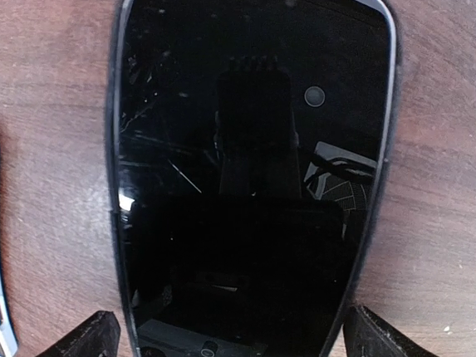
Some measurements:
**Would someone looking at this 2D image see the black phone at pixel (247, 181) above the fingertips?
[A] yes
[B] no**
[A]

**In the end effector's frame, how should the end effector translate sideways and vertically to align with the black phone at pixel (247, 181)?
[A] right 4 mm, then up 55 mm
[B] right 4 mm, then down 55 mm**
[A]

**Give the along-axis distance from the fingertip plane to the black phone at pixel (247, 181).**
9 mm

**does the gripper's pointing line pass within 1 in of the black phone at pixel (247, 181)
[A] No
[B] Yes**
[A]

